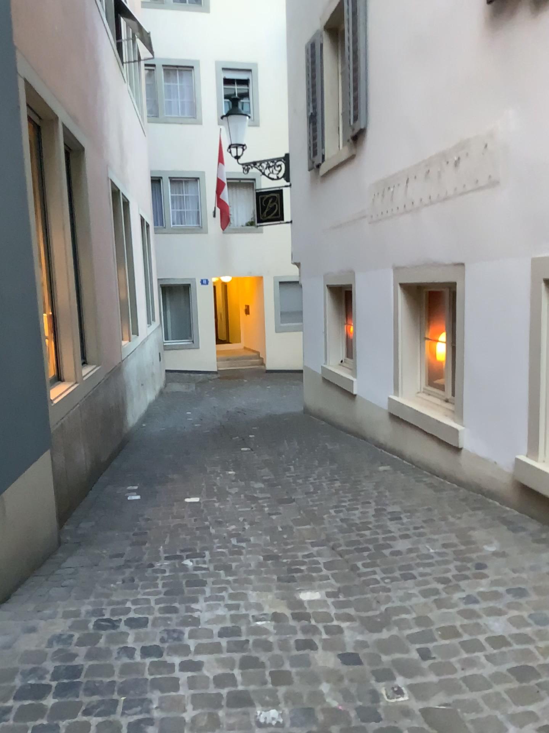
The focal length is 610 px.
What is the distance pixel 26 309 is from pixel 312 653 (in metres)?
2.15

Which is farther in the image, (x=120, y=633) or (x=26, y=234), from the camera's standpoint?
(x=26, y=234)

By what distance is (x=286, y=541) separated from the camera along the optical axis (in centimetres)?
346

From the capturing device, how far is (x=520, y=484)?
3666 mm

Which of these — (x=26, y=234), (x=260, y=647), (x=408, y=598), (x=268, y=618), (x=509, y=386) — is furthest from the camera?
(x=509, y=386)

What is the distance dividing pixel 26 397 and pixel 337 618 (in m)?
1.82

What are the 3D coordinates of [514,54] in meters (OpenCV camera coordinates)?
(1.36, -1.72, 3.43)

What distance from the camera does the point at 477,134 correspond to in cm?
390

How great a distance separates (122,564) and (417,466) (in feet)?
8.86

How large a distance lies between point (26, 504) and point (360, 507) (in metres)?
2.11

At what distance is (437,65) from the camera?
4363 millimetres

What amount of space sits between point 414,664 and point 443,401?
2758mm

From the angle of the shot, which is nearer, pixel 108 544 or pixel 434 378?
pixel 108 544

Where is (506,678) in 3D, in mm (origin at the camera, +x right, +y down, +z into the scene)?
(798, 1096, 2078)

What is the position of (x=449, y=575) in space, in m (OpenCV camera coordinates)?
(0.83, 1.02, 2.85)

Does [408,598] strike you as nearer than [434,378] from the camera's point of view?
Yes

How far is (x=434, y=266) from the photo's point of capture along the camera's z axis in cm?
472

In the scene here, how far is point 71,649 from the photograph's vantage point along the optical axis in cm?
223

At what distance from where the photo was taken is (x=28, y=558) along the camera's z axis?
2914mm

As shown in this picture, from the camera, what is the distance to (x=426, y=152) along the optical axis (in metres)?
4.60

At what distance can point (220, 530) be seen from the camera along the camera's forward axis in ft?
12.1

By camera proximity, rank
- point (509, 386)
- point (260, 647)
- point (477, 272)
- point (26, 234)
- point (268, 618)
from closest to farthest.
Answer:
1. point (260, 647)
2. point (268, 618)
3. point (26, 234)
4. point (509, 386)
5. point (477, 272)

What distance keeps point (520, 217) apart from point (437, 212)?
3.83 feet
